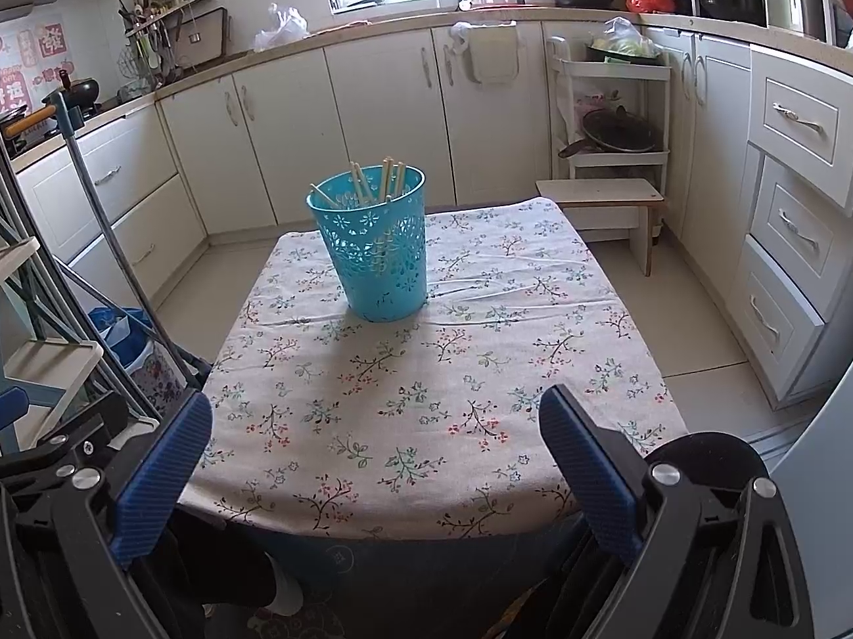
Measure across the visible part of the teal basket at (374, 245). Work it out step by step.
Real size ≈ 11.2 cm
Edge pixels: (327, 249), (425, 243)
Apparent size = √((425 - 327)² + (249 - 243)²) = 98 px
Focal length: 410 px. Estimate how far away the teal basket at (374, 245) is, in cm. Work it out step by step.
Distance from the camera = focal length × real size / apparent size = 410 × 11.2 / 98 = 46.9 cm
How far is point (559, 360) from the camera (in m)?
0.38
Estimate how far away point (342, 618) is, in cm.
51.4
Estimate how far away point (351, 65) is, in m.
1.25
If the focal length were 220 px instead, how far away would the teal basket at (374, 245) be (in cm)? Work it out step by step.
Distance from the camera = focal length × real size / apparent size = 220 × 11.2 / 98 = 25.1 cm
